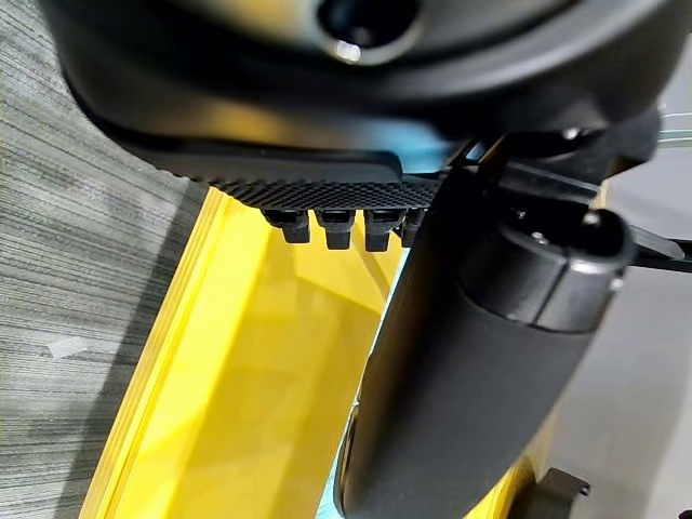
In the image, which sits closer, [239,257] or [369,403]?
[369,403]

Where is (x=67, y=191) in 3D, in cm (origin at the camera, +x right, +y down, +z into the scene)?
(-38.8, -10.5, 42.9)

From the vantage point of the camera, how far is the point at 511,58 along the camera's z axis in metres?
0.039

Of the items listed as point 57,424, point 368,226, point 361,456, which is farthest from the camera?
point 57,424

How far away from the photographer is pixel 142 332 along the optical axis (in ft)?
1.710

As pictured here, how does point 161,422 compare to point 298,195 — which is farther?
point 161,422

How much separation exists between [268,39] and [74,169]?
54.9cm

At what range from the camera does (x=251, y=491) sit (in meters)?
0.526

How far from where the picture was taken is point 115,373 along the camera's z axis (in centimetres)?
50.2

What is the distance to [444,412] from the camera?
0.225 ft

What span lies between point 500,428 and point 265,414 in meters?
0.524

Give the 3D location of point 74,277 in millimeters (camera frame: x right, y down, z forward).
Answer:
(-397, 8, 449)

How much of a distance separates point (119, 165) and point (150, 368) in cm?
29.1

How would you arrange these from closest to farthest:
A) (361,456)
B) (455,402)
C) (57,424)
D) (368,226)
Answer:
(455,402) < (361,456) < (368,226) < (57,424)

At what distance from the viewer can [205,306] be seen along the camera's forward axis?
416 mm

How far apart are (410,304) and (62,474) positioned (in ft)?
2.209

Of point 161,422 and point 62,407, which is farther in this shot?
point 62,407

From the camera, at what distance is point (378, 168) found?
0.061m

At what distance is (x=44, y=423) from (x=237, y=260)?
1.172 ft

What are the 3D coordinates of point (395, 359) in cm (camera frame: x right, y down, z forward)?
(0.7, 1.9, 7.2)

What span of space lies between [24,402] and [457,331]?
61.8 cm

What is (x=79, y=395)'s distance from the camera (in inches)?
18.67

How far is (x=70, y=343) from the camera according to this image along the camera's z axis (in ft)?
1.503
